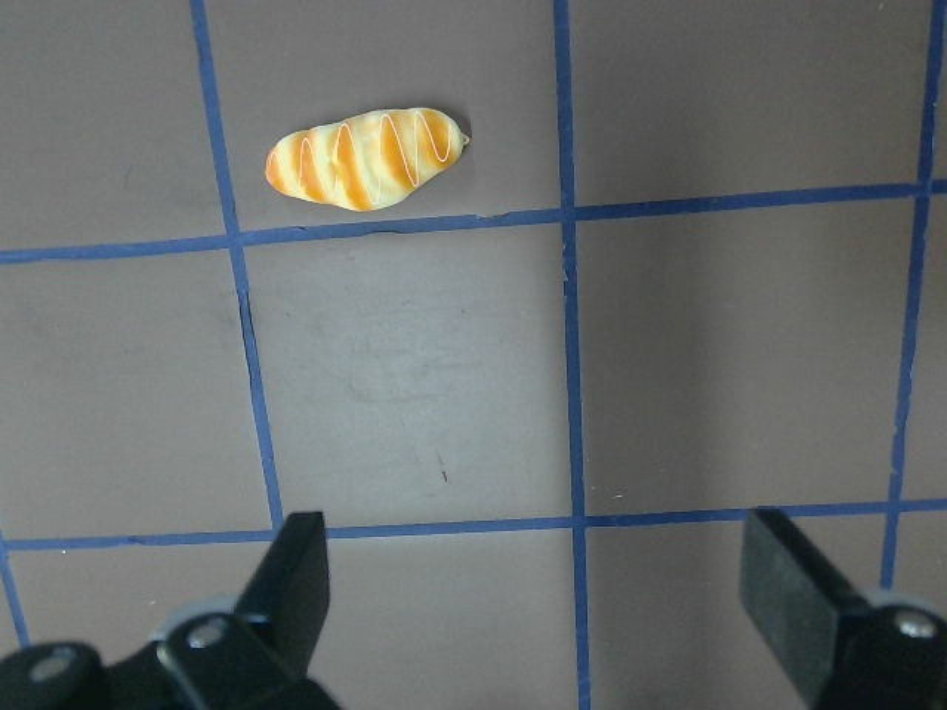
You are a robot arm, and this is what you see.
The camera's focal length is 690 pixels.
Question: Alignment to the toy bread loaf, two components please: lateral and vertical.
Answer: 9.9 cm left, then 9.8 cm up.

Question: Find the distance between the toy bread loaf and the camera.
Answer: 44.3 cm.

